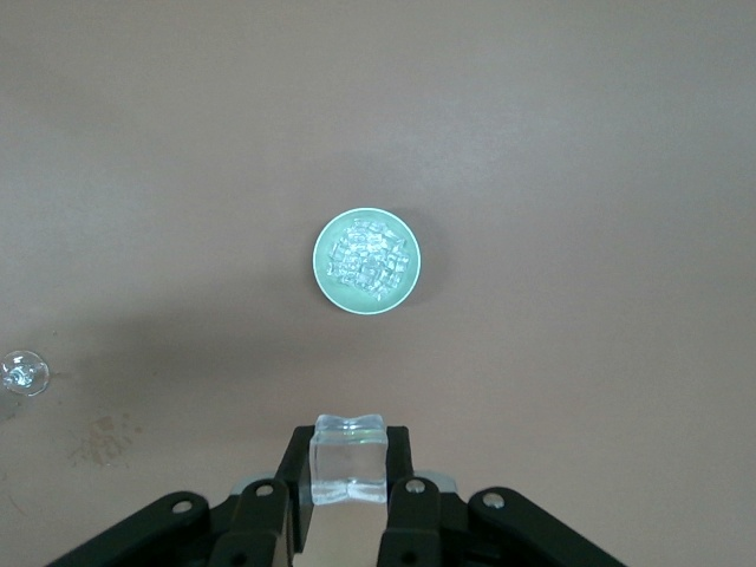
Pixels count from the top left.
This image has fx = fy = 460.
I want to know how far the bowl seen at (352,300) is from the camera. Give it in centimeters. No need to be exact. 60cm.
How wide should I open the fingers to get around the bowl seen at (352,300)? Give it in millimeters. 134mm.
